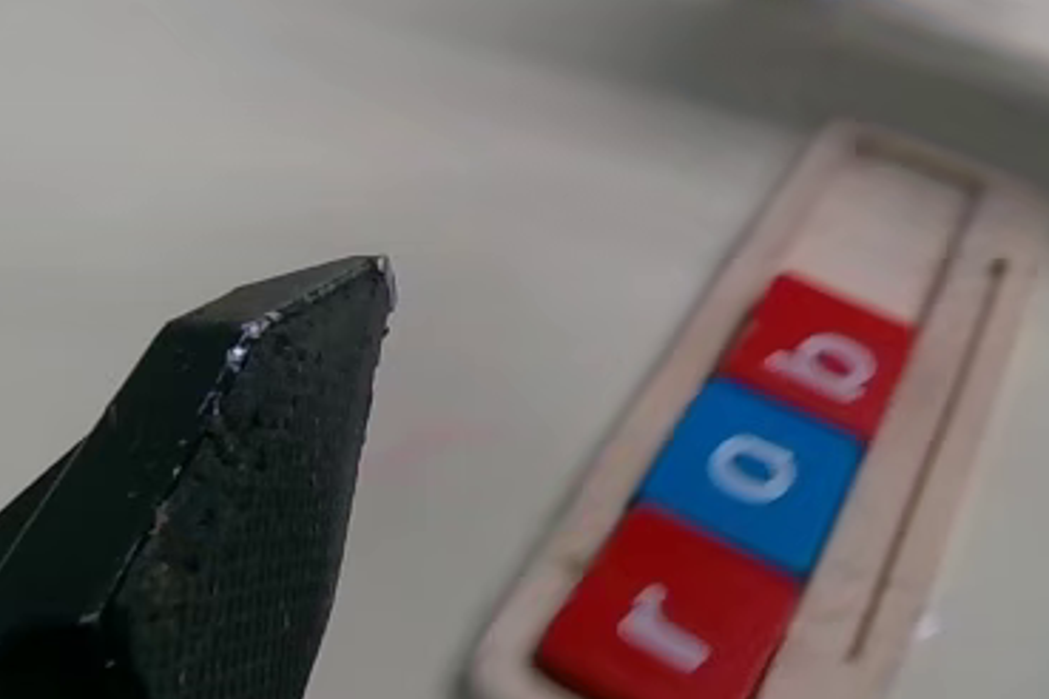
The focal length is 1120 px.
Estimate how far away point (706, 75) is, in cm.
29.5
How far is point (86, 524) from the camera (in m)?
0.061
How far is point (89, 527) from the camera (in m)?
0.060
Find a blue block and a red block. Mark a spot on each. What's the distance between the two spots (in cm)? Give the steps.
Blue block: pixel (746, 470), depth ~ 19.2 cm
Red block: pixel (669, 626), depth ~ 16.8 cm
Gap across the image ~ 2.3 cm
Depth gap = 19.2 - 16.8 = 2.4 cm
Total distance = sqrt(gap across the image**2 + depth gap**2) = sqrt(2.3**2 + 2.4**2) = 3.3 cm
